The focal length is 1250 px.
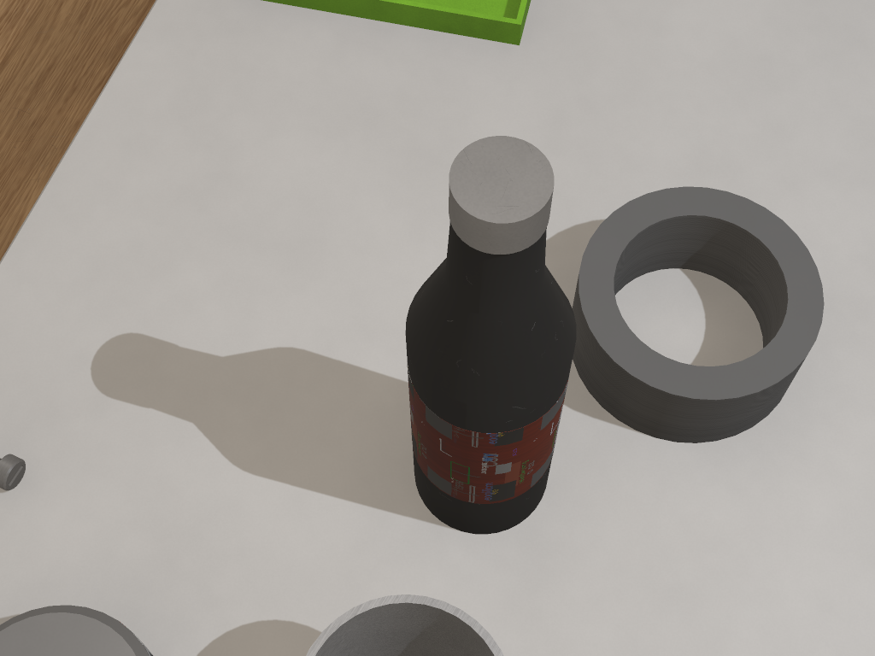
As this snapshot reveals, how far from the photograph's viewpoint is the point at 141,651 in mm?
492

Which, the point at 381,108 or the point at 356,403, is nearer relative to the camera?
the point at 356,403

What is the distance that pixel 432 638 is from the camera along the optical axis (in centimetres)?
46.8

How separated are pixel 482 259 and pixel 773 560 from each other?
248 millimetres

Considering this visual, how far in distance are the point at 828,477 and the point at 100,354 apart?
33.9cm

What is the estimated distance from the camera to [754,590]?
0.535 meters

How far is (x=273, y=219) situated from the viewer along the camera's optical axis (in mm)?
622

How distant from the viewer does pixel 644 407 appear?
1.791ft

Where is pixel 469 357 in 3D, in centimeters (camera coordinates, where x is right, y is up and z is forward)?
(1.1, -1.0, 41.0)

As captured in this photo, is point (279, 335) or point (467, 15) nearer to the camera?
point (279, 335)

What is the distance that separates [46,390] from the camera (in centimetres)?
58.0

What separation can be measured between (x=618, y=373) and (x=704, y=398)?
38 mm

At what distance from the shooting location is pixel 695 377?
20.79 inches

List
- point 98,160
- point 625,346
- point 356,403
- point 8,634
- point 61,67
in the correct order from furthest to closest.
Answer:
point 61,67 → point 98,160 → point 356,403 → point 625,346 → point 8,634

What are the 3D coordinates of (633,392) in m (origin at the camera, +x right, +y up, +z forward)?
(0.085, -0.028, 0.540)

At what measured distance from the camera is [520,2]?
68.2 cm

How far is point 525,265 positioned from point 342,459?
0.216m

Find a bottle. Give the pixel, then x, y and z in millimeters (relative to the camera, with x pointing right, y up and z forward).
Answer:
(490, 345), at (17, -6, 405)
